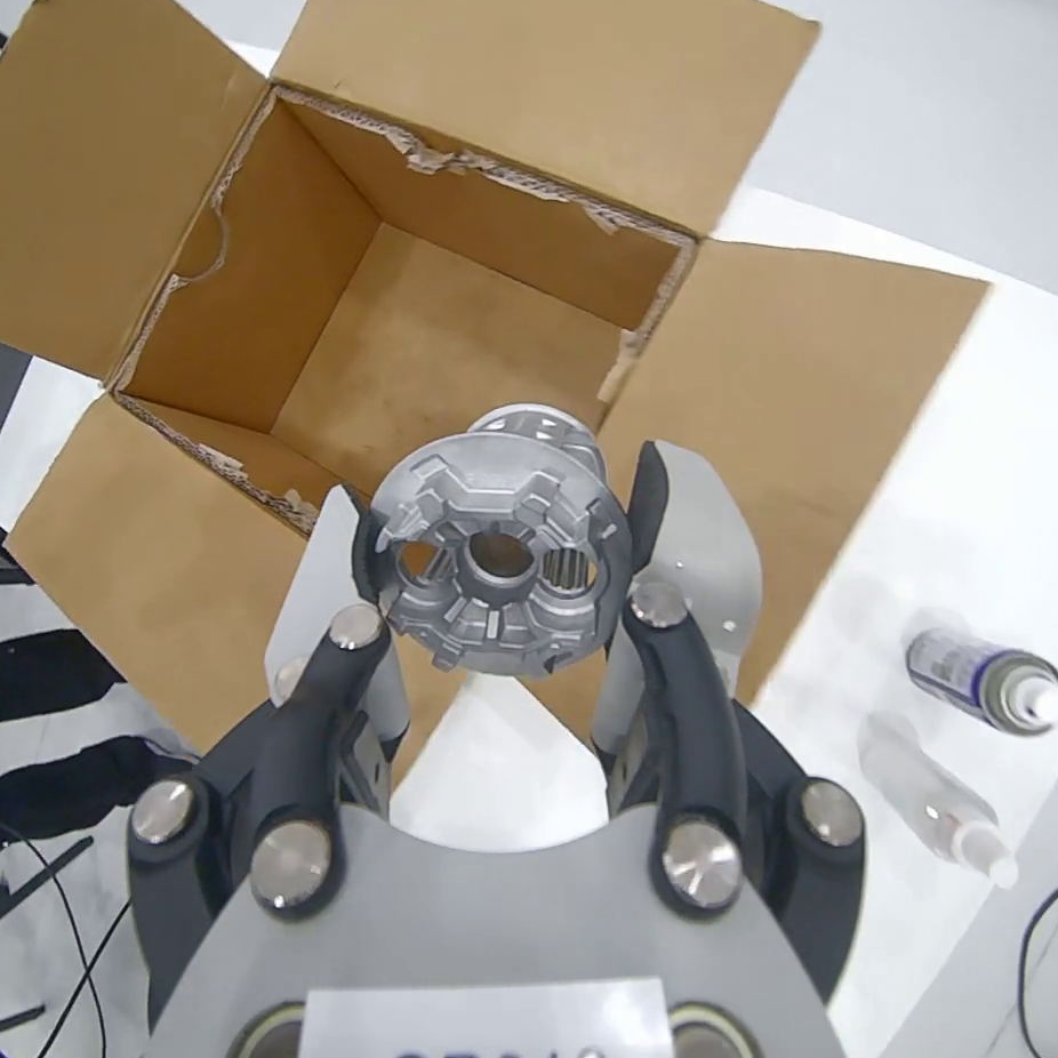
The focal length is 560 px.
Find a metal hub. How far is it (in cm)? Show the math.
Pixel: (499, 568)
Edges: (456, 435), (546, 673)
Span in pixels = √((546 − 456)² + (673 − 435)²) = 254 px
Physical span ≈ 5.4 cm
Distance from the camera = focal length × physical span / span in pixels = 560 × 5.4 / 254 = 11.9 cm
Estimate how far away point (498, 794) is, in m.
0.423
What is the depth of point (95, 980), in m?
1.153
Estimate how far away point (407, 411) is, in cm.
46.8
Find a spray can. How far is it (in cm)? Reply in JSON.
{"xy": [983, 676], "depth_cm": 27.8}
